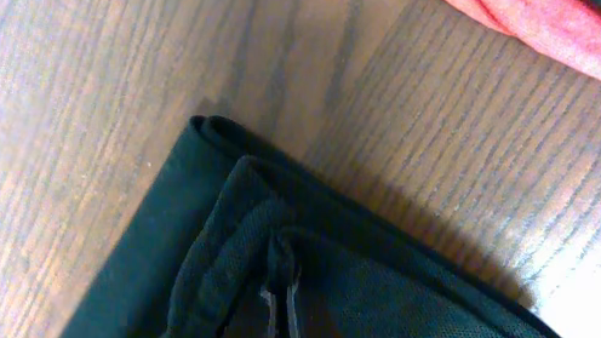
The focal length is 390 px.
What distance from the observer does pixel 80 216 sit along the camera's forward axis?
199 mm

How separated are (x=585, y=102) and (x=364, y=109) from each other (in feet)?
0.22

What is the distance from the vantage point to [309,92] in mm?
154

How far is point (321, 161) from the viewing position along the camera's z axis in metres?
0.15

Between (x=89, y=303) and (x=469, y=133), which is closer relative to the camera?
(x=469, y=133)

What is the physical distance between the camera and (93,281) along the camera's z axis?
0.651 ft

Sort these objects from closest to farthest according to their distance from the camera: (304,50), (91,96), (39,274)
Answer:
(304,50) → (91,96) → (39,274)

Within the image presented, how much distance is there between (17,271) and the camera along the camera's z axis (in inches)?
8.61

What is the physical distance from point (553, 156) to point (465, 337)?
0.211 ft

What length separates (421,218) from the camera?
0.14 meters

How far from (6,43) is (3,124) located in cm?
4.7

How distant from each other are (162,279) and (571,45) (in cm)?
17.4

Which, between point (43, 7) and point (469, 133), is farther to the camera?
point (43, 7)

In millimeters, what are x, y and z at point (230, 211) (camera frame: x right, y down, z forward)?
(-27, 16, 148)

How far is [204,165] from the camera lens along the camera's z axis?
0.16 m

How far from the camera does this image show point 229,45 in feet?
0.54

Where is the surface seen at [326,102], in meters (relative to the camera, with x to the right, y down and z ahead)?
(0.010, -0.026, 0.152)

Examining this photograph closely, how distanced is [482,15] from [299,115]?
71mm

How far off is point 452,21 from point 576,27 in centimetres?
3.5

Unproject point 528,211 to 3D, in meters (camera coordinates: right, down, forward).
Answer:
(0.074, 0.014, 0.132)

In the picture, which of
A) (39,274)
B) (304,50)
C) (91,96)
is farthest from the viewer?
(39,274)

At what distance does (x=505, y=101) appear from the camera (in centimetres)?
13.2

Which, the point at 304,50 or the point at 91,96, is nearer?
the point at 304,50
